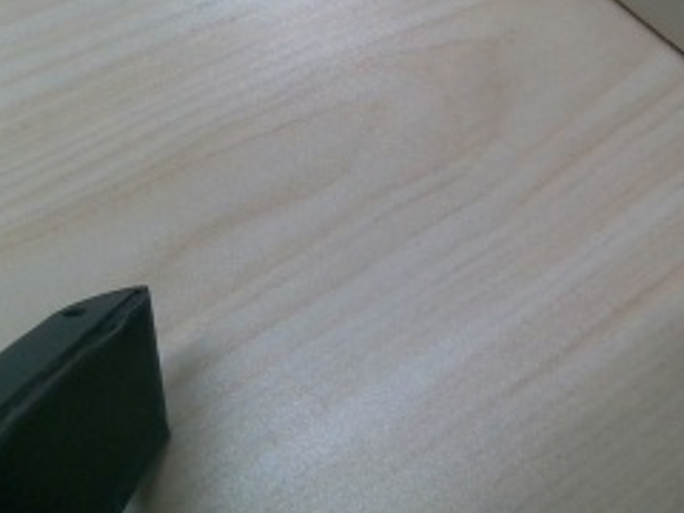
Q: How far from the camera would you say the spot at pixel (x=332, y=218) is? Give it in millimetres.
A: 120
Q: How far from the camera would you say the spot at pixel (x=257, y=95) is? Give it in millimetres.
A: 137
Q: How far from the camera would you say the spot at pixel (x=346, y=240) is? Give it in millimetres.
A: 118
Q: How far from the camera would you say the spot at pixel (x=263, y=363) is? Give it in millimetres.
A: 107
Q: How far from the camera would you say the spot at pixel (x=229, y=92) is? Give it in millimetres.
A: 138
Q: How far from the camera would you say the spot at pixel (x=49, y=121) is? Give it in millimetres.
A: 138
